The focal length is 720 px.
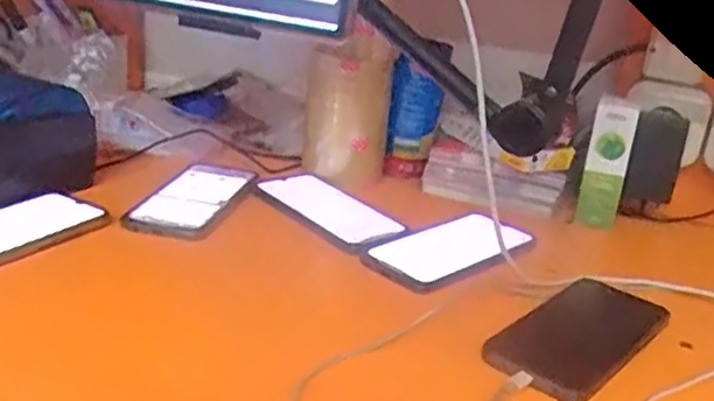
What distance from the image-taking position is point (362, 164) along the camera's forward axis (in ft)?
2.75

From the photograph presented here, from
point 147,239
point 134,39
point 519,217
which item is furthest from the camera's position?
point 134,39

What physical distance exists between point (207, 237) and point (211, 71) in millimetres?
521

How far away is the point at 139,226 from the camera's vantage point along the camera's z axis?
0.65 metres

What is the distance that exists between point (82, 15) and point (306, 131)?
1.513ft

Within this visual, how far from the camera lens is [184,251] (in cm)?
68.4

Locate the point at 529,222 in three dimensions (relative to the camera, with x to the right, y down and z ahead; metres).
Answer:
(0.181, 0.023, 0.758)

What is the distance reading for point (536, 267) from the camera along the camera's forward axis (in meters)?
0.66

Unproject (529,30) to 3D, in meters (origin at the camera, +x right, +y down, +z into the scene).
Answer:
(0.194, -0.191, 0.813)

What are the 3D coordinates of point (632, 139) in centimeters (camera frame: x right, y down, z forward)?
(28.3, -6.3, 73.9)

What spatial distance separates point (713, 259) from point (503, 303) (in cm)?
32.4

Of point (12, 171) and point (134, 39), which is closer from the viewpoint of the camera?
point (12, 171)

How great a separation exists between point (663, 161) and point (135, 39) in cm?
83.1

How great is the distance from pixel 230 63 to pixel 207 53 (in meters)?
0.04

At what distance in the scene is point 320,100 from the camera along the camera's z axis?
807mm

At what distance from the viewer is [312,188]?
2.701 feet

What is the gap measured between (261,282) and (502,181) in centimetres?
29.1

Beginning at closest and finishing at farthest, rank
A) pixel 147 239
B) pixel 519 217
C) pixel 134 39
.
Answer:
pixel 147 239, pixel 519 217, pixel 134 39

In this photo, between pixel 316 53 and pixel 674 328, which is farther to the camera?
pixel 316 53

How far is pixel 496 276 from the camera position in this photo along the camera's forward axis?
62.1cm

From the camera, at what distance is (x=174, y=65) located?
1.16m

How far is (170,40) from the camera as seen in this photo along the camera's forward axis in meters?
1.13

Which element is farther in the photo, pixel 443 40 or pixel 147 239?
pixel 443 40
